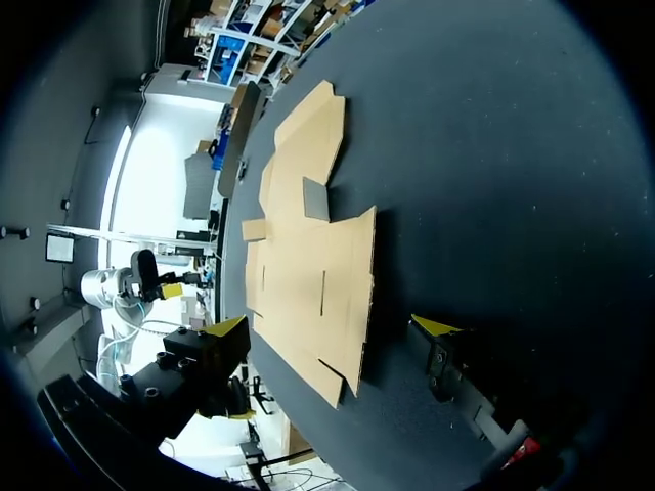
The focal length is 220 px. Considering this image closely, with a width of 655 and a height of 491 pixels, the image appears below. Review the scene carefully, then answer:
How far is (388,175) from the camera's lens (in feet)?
0.51

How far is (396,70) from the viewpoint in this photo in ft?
0.49

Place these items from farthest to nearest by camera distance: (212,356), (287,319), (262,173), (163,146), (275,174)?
(163,146) → (262,173) → (275,174) → (287,319) → (212,356)

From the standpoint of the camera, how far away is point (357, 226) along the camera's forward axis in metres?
0.18

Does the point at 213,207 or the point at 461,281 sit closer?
the point at 461,281

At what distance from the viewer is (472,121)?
96 mm

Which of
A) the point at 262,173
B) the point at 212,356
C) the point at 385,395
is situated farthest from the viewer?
the point at 262,173

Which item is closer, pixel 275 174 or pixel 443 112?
pixel 443 112

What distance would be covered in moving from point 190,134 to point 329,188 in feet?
12.18

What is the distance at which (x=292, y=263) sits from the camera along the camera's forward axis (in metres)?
0.28

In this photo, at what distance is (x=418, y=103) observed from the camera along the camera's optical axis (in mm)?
131

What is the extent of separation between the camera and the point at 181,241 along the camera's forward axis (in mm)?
1211

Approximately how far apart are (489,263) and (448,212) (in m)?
0.04

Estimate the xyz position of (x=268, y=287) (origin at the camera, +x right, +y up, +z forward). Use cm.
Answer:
(-10.1, -7.0, 34.3)

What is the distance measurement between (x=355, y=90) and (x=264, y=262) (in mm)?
304

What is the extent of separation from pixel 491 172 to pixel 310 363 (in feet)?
0.79

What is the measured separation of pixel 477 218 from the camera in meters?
0.10

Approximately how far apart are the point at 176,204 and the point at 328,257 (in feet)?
11.26

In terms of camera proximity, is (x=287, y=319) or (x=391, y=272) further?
(x=287, y=319)

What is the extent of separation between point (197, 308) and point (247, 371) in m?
1.58

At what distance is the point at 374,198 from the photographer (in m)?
0.17

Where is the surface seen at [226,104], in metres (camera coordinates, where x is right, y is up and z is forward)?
(-1.667, 2.285, 2.657)

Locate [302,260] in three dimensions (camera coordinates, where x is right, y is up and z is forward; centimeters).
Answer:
(-3.2, -1.7, 25.2)
